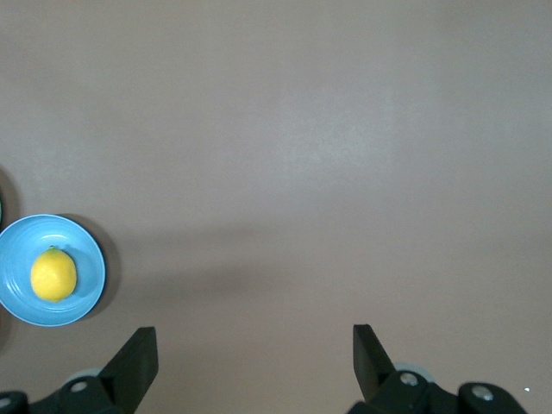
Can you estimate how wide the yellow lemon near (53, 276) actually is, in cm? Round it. About 8 centimeters
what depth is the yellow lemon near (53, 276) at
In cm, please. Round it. About 54 centimeters
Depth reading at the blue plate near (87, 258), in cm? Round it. About 59 centimeters
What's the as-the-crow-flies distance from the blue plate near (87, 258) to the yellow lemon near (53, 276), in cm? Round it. About 6 centimeters
